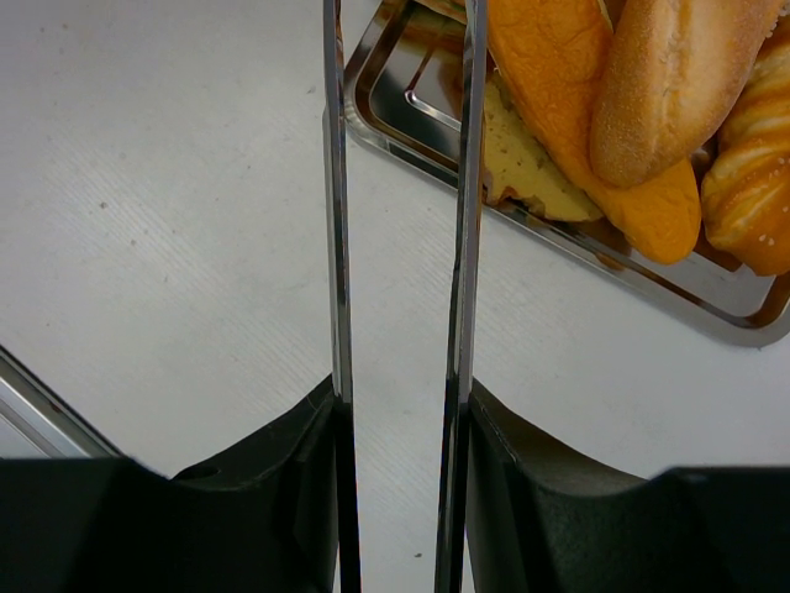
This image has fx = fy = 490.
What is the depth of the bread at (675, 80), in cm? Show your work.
Real size: about 6.3 cm
Opposite edges: (611, 48), (731, 108)
Size in pixels = sqrt((731 - 611)^2 + (108 - 48)^2) = 134 px
Depth = focal length * real size / size in pixels = 490 * 6.3 / 134 = 23.0 cm
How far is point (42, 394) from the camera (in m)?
0.318
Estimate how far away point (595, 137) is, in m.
0.255
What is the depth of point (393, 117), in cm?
32.6
